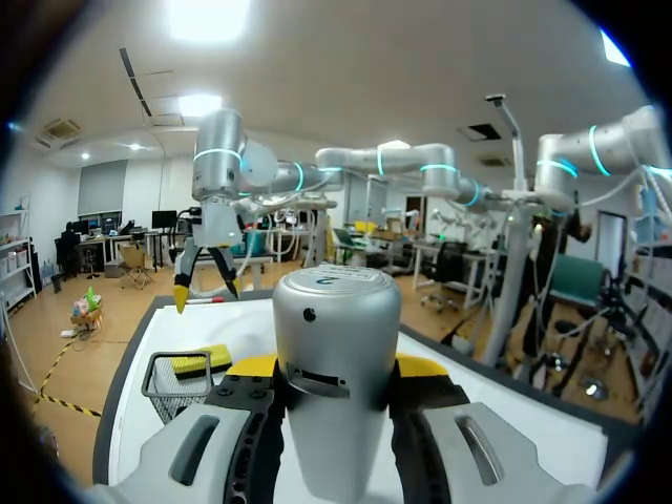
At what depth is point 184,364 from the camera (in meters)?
0.19

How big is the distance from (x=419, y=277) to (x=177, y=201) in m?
5.36

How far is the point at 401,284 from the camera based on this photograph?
3.77 metres

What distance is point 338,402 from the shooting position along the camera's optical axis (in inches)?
2.78

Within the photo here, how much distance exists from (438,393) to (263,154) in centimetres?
52.5

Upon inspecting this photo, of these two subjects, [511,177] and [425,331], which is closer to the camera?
[425,331]

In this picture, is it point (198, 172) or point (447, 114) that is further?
point (447, 114)

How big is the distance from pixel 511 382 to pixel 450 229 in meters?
3.68

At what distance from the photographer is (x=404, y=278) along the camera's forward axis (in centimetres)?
416.6

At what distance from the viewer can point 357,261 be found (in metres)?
4.34

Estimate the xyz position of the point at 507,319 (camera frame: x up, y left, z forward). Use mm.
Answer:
(-291, -808, 833)

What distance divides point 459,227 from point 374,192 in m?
2.47

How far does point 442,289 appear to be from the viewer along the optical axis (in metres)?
3.52

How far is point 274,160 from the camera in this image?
1.578ft

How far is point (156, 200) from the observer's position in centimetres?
351.3

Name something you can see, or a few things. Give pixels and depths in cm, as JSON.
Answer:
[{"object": "probe", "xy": [336, 358], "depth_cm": 6.9}]

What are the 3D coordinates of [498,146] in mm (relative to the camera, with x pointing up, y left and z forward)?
(1950, -2692, 2747)

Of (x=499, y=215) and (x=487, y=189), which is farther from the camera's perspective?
(x=499, y=215)
